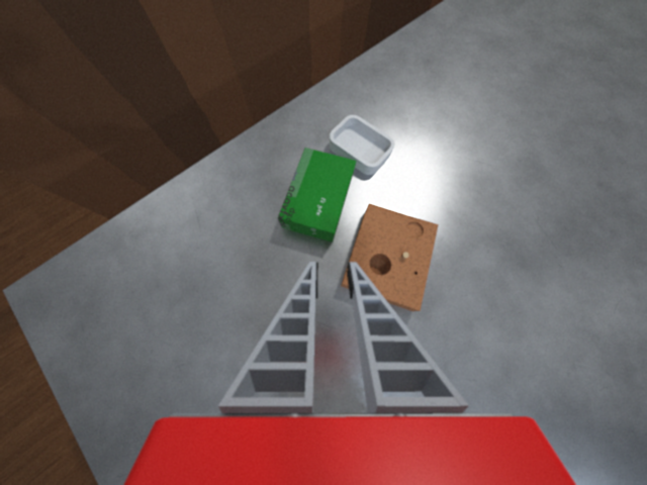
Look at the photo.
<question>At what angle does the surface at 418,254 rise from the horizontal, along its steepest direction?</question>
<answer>0°</answer>
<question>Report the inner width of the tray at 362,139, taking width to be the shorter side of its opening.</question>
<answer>5.2 cm</answer>
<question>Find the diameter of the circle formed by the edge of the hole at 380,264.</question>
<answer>2.7 cm</answer>
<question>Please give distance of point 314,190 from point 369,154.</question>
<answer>11.8 cm</answer>
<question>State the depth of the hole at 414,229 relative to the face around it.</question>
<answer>0.3 cm</answer>
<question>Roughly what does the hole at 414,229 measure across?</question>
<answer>2.2 cm</answer>
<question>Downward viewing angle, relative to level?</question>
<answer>72°</answer>
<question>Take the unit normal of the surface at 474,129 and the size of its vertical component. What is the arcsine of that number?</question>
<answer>90°</answer>
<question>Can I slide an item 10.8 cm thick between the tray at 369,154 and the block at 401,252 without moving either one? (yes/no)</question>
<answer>no</answer>
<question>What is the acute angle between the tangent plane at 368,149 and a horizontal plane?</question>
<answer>0°</answer>
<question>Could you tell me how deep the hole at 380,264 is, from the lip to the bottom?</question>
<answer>2.0 cm</answer>
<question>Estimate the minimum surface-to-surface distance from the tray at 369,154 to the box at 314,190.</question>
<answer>1.3 cm</answer>
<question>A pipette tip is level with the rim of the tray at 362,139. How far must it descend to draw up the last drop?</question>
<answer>1.5 cm</answer>
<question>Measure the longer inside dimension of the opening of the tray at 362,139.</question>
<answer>7.8 cm</answer>
